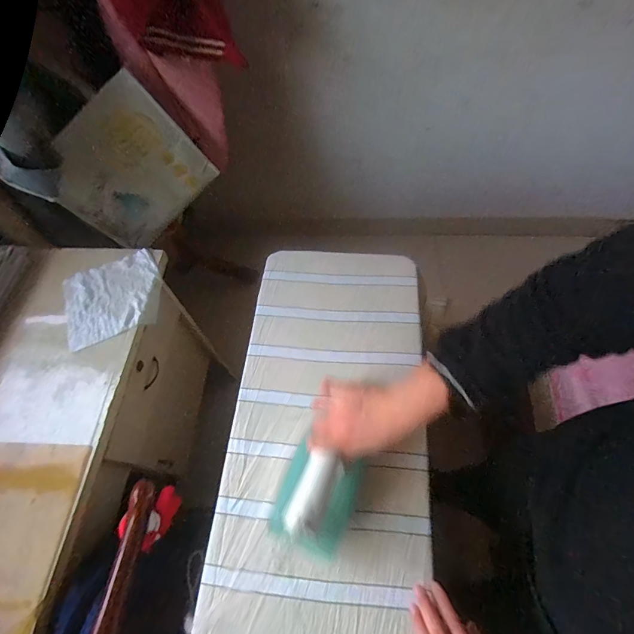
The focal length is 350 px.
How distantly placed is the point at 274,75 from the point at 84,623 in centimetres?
104.0

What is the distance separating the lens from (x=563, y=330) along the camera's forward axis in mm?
319

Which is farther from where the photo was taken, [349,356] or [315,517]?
[349,356]

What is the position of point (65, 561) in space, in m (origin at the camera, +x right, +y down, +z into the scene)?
(-0.344, 0.335, 0.476)

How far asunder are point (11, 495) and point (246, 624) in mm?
376

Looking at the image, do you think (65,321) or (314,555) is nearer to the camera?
(314,555)

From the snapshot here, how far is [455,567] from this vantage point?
1.484 feet

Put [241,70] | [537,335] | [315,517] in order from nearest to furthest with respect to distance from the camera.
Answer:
[537,335]
[315,517]
[241,70]

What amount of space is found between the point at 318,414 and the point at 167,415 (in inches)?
22.00

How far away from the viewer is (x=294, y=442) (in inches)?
21.22

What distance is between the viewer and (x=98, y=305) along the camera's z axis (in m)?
0.649

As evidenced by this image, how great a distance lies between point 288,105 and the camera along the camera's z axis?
91.2 cm

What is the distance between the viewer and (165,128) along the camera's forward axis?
0.814 meters

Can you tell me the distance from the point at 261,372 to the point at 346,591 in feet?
1.080

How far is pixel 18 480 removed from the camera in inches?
19.84

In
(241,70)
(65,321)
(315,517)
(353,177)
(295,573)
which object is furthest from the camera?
(353,177)

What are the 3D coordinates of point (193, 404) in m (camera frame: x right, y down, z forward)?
(-0.327, 0.232, 0.921)

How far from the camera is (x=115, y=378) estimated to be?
59.0cm

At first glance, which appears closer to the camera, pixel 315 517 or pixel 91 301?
pixel 315 517

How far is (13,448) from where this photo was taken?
20.76 inches

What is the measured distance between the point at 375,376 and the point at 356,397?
0.585 feet

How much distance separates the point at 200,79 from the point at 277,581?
3.218 ft

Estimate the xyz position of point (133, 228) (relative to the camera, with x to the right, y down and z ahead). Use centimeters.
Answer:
(-47.6, -22.9, 90.2)
